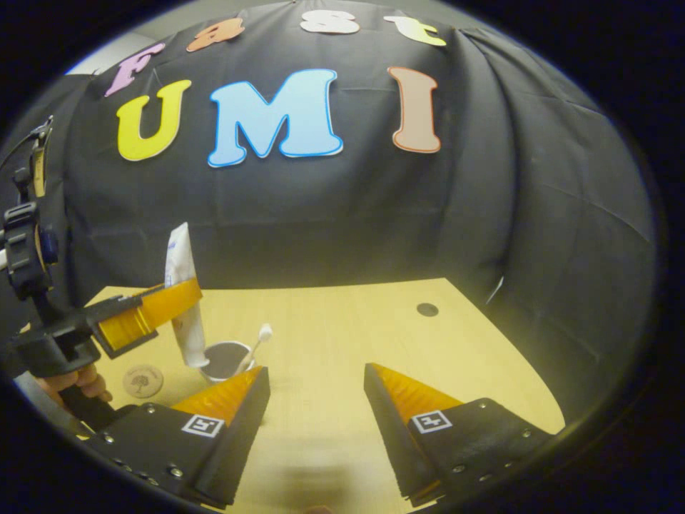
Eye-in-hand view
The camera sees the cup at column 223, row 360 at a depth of 26.7 cm.
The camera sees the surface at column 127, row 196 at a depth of 46.3 cm.
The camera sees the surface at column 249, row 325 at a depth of 42.6 cm.
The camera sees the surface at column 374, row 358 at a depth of 36.6 cm.
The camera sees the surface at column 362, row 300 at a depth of 53.3 cm.
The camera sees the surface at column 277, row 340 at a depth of 39.6 cm.
